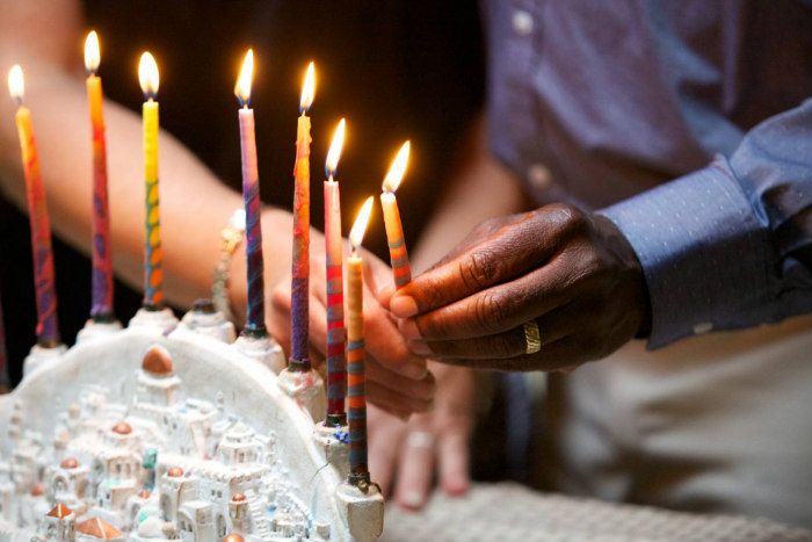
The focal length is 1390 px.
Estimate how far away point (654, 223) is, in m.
0.87
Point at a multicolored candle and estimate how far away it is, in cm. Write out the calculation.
Position in the image: (302, 232)
Endpoints: (297, 369), (311, 63)
Span in pixels = √((311 - 297)² + (369 - 63)²) = 306 px
Physical span ≈ 16.6 cm
Distance = focal length × physical span / span in pixels = 1390 × 16.6 / 306 = 75.4 cm
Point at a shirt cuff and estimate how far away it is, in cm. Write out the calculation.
Position in the image: (696, 253)
Endpoints: (678, 179), (715, 327)
Span in pixels = √((715 - 678)² + (327 - 179)²) = 153 px
Physical span ≈ 9.6 cm
Distance = focal length × physical span / span in pixels = 1390 × 9.6 / 153 = 87.2 cm
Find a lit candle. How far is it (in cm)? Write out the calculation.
Position in the image: (334, 290)
Endpoints: (336, 425), (339, 123)
Span in pixels = √((339 - 336)² + (425 - 123)²) = 302 px
Physical span ≈ 15.9 cm
Distance = focal length × physical span / span in pixels = 1390 × 15.9 / 302 = 73.2 cm
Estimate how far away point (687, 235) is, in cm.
86.9
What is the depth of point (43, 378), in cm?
86.5
